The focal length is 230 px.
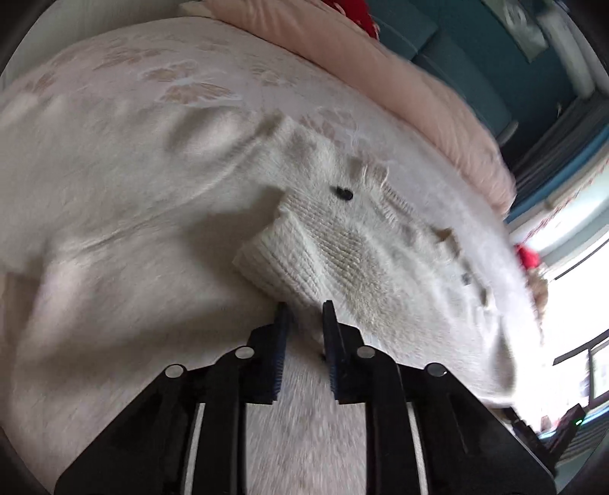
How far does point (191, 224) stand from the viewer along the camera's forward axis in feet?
0.42

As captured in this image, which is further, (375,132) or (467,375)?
(375,132)

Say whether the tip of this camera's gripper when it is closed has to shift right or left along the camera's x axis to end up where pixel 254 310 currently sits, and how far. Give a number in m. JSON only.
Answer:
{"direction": "left", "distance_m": 0.027}

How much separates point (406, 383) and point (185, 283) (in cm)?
11.1

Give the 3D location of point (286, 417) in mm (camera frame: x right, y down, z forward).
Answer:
(-9, 91, 102)

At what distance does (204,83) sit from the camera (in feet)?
0.67

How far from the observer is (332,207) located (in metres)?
0.20

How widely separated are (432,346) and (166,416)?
0.729 feet

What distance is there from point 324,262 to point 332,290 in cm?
2.0

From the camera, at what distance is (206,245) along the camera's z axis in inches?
5.06

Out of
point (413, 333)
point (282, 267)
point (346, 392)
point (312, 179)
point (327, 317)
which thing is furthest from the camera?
point (312, 179)

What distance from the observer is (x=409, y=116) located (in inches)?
24.18

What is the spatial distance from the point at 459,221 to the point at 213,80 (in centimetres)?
51.1

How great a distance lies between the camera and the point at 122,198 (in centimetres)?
10.9

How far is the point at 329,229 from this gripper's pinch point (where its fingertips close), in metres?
0.07

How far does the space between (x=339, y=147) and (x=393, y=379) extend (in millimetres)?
271

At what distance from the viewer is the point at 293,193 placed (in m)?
0.18

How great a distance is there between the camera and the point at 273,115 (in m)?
0.24

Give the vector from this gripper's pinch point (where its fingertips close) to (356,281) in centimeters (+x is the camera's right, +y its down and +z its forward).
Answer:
(3.9, -1.0, 3.5)

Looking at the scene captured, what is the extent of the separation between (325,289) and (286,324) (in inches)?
1.75

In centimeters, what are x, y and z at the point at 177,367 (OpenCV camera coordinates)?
(-4.3, 4.1, 6.5)

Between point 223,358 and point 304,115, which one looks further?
point 304,115

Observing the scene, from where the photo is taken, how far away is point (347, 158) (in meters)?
0.27

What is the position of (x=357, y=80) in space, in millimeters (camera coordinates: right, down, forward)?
(157, -478, 535)

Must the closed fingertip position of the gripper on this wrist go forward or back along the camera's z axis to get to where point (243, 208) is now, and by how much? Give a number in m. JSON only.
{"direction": "forward", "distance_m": 0.024}

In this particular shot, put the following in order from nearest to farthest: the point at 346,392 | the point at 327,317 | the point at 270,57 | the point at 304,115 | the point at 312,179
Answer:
the point at 346,392 → the point at 327,317 → the point at 312,179 → the point at 304,115 → the point at 270,57
